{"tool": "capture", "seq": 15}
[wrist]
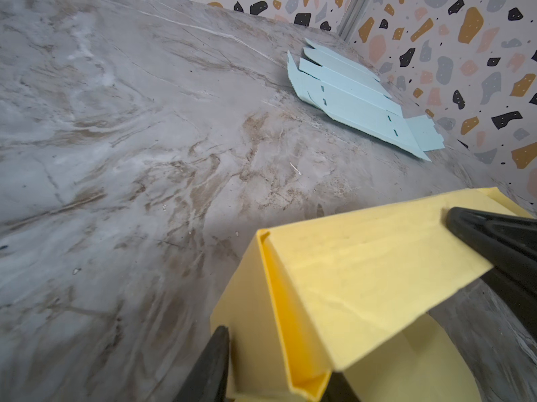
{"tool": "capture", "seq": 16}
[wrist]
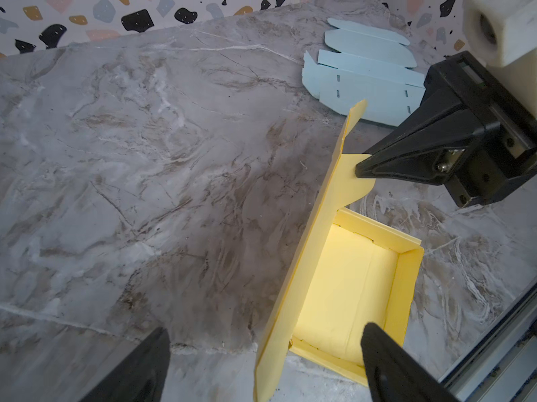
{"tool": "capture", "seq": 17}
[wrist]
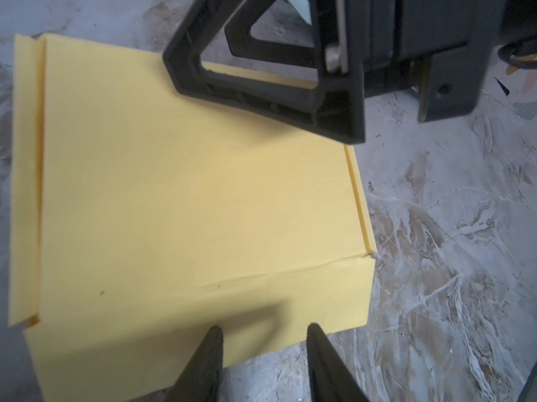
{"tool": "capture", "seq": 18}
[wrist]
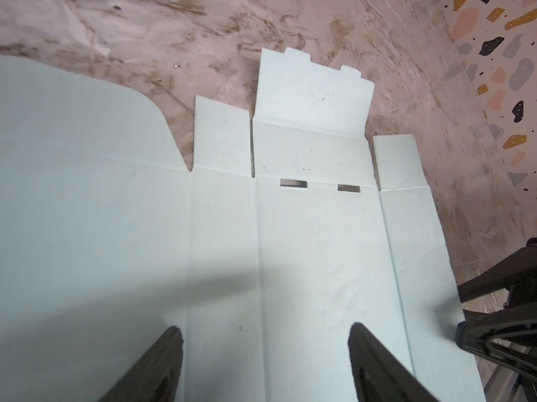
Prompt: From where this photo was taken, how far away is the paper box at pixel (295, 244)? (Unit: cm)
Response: 14.3

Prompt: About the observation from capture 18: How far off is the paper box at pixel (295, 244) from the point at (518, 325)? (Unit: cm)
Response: 13.2

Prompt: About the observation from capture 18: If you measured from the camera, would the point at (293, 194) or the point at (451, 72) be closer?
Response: point at (293, 194)

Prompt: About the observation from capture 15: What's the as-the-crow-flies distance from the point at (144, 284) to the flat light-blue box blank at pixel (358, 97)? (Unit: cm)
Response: 46.6

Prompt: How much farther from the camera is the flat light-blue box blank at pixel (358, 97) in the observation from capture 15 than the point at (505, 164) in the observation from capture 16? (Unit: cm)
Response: 28.9

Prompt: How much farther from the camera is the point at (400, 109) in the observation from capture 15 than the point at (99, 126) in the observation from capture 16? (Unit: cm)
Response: 13.7

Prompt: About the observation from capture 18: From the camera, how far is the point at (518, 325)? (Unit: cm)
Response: 12.7

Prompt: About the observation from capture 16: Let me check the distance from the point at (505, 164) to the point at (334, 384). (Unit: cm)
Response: 24.6

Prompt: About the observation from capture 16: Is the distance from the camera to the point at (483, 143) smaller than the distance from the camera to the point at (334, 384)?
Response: Yes.

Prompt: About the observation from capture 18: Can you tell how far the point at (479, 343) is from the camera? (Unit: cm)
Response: 13.8

